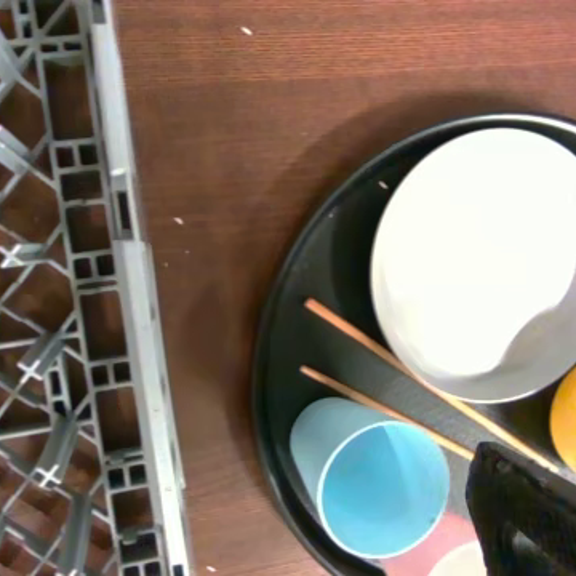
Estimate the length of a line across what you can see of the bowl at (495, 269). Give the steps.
Real span ≈ 18.5 cm
Edges: (417, 374), (574, 154)
Span in the image = √((574 - 417)² + (374 - 154)²) = 270 px
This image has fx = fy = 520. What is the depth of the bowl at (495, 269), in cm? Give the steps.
Depth = focal length · real span / span in the image = 520 · 18.5 / 270 = 35.6 cm
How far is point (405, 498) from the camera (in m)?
0.30
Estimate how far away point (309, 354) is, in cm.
35.5
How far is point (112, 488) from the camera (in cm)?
32.9
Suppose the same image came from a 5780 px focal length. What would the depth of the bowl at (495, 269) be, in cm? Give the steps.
Depth = focal length · real span / span in the image = 5780 · 18.5 / 270 = 396.0 cm
